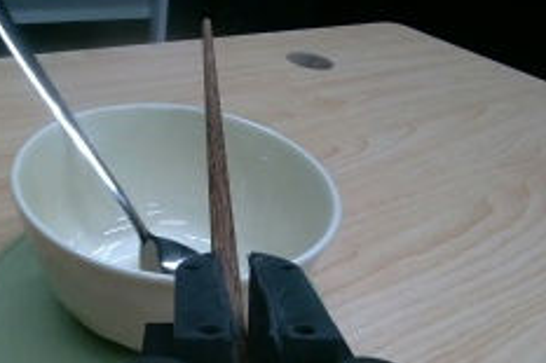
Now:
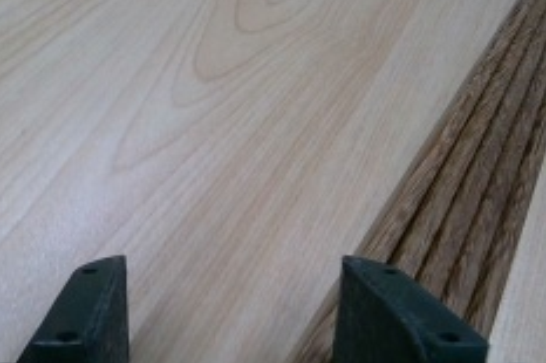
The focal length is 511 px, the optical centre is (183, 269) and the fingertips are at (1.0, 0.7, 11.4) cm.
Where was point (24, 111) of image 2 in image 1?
out of view
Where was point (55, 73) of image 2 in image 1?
out of view
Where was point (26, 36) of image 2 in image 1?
[486, 336]
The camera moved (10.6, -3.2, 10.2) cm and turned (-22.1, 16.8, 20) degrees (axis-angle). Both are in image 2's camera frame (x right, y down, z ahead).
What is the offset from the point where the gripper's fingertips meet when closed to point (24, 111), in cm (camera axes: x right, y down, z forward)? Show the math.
Match in image 1: out of view, so can't triangulate
Depth ≈ 14.3 cm
Right of the camera = (x − centre x) × depth / focal length = (24 − 183) × 14.3 / 511 = -4.4 cm
Down from the camera = (y − centre y) × depth / focal length = (111 − 269) × 14.3 / 511 = -4.4 cm
From the fingertips = (right, down, depth) − fingertips = (-4.4, -4.4, 14.3) − (1.0, 0.7, 11.4) = (-5.4, -5.1, 2.9) cm
Between the fingers? no
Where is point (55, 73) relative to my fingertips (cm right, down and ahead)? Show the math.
Match in image 1: out of view, so can't triangulate
Depth ≈ 15.1 cm
Right of the camera = (x − centre x) × depth / focal length = (55 − 183) × 15.1 / 511 = -3.8 cm
Down from the camera = (y − centre y) × depth / focal length = (73 − 269) × 15.1 / 511 = -5.8 cm
From the fingertips = (right, down, depth) − fingertips = (-3.8, -5.8, 15.1) − (1.0, 0.7, 11.4) = (-4.8, -6.5, 3.7) cm
Between the fingers? no
